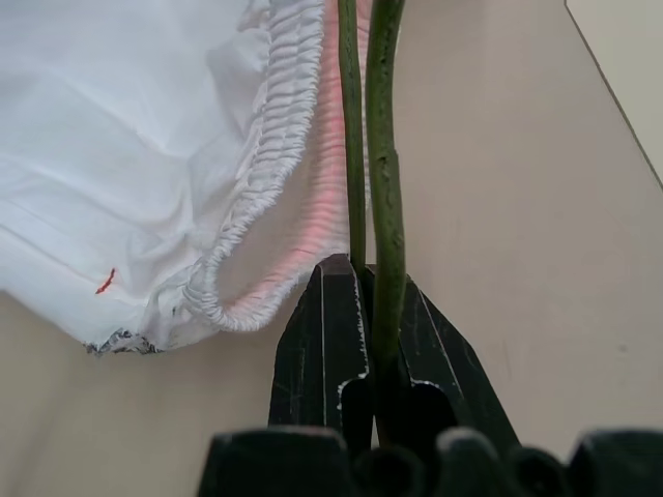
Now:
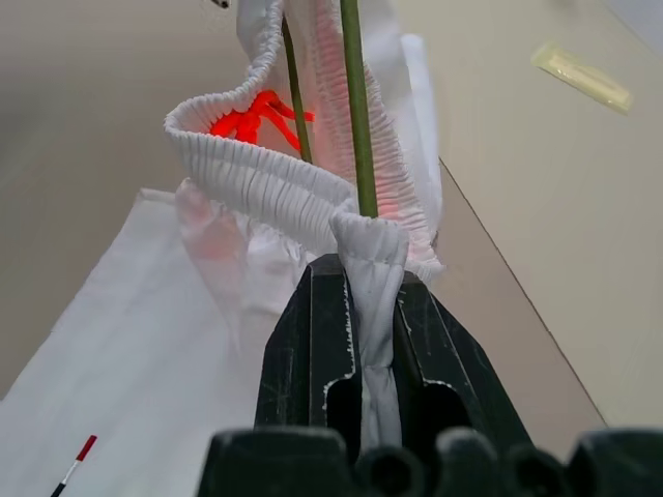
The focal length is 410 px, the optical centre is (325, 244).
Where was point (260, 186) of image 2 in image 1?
moved
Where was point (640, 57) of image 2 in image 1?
out of view
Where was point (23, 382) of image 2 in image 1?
out of view
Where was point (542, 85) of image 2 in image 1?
out of view
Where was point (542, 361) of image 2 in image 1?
[617, 152]
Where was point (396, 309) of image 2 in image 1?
on the gripper
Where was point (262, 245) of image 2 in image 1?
moved
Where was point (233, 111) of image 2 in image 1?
moved
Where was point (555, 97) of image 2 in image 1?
out of view
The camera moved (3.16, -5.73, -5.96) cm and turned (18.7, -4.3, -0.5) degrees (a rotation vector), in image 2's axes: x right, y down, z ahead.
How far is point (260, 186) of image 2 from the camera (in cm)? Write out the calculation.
In image 1: it moved, so can't triangulate
Estimated depth ≈ 11.3 cm
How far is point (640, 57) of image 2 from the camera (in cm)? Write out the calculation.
In image 1: out of view, so can't triangulate
Estimated depth ≈ 50.7 cm
